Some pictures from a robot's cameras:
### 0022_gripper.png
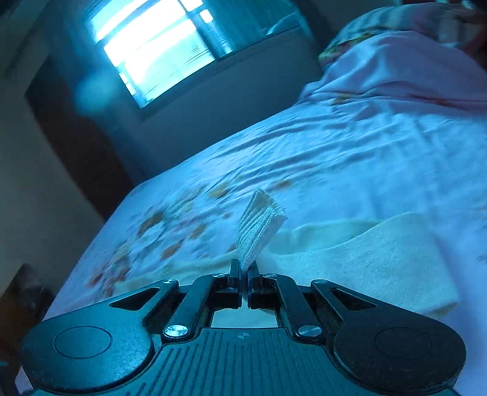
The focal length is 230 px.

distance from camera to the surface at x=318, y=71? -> Approximately 1.46 m
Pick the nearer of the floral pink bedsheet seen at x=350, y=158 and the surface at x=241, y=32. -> The floral pink bedsheet seen at x=350, y=158
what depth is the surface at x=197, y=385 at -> Approximately 0.04 m
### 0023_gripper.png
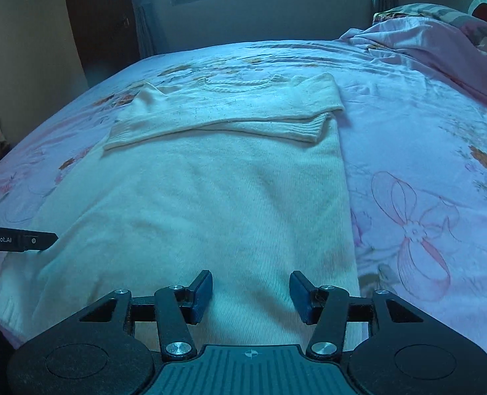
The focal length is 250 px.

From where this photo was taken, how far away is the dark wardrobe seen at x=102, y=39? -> Approximately 1.86 m
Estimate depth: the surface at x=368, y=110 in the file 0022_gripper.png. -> Approximately 0.51 m
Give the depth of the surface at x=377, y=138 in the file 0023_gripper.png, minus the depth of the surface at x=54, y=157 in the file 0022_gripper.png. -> -1.76 m
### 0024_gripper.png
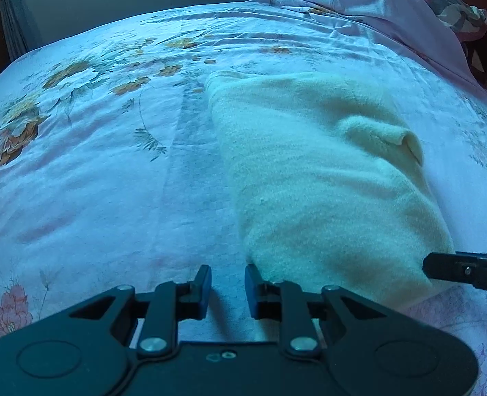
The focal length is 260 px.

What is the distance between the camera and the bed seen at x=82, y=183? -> Approximately 0.22 m
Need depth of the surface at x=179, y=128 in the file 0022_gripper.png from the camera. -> Approximately 1.82 m
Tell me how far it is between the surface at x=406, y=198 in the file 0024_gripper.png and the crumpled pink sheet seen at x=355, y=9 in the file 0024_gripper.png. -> Approximately 0.72 m
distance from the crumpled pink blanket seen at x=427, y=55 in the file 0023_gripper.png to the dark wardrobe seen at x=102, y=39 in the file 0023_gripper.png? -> Approximately 2.70 m
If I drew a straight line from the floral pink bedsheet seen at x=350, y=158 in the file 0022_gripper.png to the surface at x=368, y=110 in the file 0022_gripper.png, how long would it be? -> Approximately 0.24 m
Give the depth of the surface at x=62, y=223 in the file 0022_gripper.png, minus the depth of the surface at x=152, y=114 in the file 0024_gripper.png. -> 1.75 m
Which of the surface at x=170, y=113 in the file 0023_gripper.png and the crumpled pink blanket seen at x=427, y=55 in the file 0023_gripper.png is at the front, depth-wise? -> The surface at x=170, y=113 in the file 0023_gripper.png
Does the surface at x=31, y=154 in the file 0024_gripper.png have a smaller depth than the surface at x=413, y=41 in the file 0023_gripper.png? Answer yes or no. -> Yes
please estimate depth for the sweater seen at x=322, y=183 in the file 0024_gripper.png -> Approximately 0.17 m
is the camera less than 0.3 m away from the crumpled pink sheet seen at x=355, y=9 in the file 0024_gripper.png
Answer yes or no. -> No
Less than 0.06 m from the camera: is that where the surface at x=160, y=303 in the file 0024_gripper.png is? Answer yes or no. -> No
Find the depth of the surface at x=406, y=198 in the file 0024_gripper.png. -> Approximately 0.16 m
